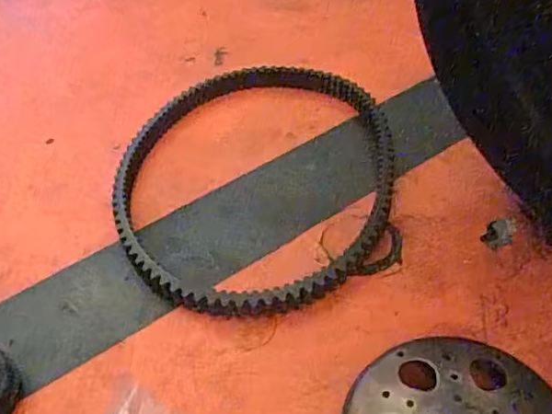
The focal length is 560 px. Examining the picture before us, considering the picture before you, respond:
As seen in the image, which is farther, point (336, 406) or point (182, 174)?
point (182, 174)

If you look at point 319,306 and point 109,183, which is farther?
point 109,183

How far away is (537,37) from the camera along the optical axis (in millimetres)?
575

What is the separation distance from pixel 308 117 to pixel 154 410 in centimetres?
38.7

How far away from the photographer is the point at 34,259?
537mm

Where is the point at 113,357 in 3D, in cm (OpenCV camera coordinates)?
(-13.3, 12.4, 45.8)

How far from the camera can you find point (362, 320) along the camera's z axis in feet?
1.543

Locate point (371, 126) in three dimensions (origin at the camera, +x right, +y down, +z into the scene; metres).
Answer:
(0.105, -0.089, 0.625)

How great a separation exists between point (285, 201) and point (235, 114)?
132 millimetres

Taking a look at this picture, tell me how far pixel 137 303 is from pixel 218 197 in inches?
5.94

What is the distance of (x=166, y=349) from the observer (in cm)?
46.0

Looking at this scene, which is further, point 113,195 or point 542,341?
point 113,195

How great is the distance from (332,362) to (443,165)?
0.260 m

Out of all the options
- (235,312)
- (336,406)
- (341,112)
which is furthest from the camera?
(341,112)

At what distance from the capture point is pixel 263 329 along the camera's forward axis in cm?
46.7

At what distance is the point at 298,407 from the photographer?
426 millimetres

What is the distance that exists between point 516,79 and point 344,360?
14.46 inches

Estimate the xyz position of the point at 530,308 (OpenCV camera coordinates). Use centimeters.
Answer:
(21.6, 8.6, 48.2)

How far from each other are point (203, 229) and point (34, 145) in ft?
0.857

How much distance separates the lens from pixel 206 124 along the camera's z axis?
64.1 cm

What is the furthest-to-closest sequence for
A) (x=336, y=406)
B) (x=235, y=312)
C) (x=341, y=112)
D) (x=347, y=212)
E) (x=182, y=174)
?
(x=341, y=112)
(x=182, y=174)
(x=347, y=212)
(x=235, y=312)
(x=336, y=406)

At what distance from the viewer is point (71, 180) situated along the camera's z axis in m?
0.607

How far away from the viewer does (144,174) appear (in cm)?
59.7
